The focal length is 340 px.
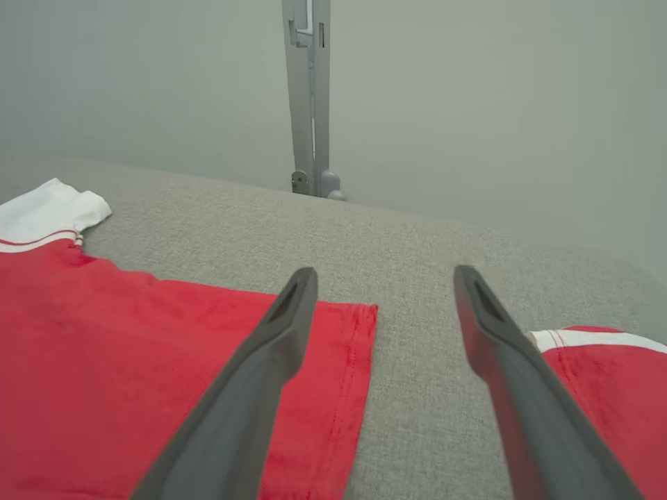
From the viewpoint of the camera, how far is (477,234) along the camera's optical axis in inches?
14.89

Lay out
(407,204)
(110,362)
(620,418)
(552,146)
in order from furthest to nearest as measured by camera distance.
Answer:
1. (407,204)
2. (552,146)
3. (110,362)
4. (620,418)

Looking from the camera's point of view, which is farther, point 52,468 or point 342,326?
point 342,326

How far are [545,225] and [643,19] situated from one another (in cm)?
36.2

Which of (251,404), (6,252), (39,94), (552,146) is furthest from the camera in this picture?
(39,94)

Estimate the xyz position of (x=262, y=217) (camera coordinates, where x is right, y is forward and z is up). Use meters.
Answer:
(-0.076, 0.384, 0.036)

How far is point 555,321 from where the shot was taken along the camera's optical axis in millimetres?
277

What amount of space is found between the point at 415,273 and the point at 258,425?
0.868 feet

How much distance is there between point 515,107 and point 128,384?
624 millimetres

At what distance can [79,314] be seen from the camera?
0.27 metres

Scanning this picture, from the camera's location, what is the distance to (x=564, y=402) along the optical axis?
0.193ft

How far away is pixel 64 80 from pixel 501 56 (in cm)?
85.5

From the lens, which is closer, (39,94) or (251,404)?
(251,404)

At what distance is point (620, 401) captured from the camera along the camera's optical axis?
0.596 feet

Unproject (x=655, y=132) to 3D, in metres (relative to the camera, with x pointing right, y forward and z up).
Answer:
(0.526, 0.492, 0.193)

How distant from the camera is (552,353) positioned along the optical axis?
21.6 cm

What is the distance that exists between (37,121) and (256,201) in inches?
30.32

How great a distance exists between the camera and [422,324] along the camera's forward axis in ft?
0.89

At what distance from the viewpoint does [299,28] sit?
0.56 meters

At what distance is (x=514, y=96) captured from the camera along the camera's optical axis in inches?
20.84

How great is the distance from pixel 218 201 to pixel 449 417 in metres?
0.33

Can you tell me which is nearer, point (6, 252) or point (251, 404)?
point (251, 404)

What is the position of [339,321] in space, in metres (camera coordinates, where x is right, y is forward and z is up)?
(0.005, 0.265, -0.055)
